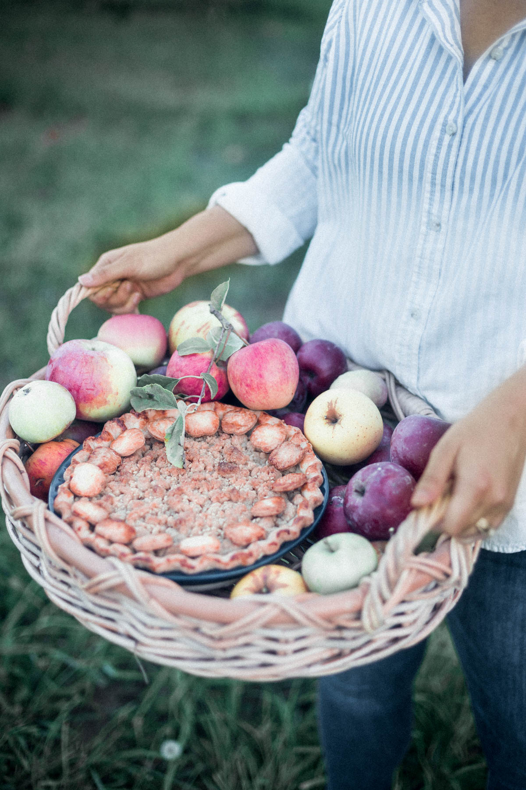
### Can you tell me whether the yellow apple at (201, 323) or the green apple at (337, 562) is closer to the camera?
The green apple.

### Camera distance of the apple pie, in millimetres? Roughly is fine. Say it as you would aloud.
Seven hundred sixty-three millimetres.

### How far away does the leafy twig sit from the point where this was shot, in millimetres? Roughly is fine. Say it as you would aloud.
Eight hundred thirty-eight millimetres.

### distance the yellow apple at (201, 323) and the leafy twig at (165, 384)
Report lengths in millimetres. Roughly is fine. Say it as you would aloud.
One hundred fifteen millimetres.

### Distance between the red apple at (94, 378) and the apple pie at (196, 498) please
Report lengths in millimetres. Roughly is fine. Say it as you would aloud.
One hundred seventy millimetres.

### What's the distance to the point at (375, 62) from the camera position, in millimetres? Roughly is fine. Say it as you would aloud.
Eight hundred twenty millimetres.

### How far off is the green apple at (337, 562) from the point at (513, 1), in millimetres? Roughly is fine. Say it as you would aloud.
Five hundred thirteen millimetres.

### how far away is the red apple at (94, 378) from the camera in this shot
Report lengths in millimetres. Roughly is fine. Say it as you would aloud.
Eight hundred thirty-seven millimetres.

